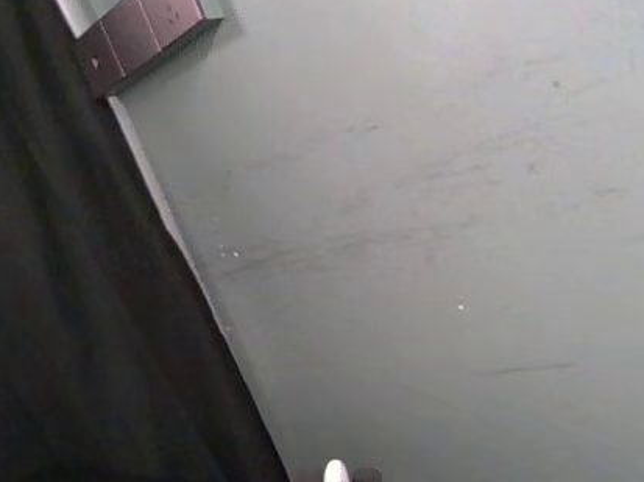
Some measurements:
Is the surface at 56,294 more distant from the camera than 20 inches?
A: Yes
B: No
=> A
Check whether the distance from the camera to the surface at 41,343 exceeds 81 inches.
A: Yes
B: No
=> B
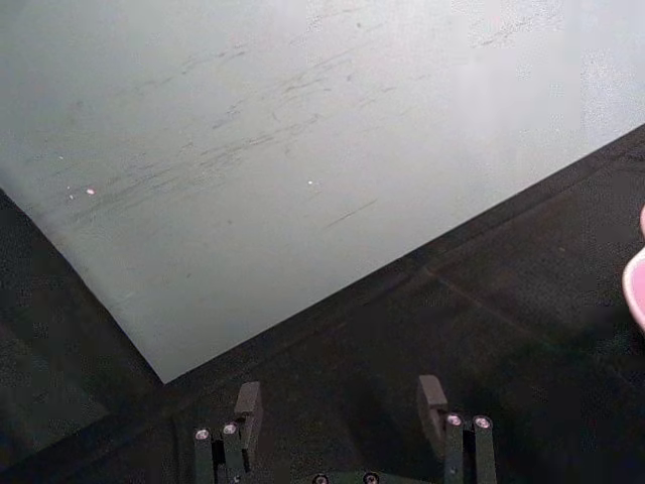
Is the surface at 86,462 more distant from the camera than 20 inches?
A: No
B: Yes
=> A
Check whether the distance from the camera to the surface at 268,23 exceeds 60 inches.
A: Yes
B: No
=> B
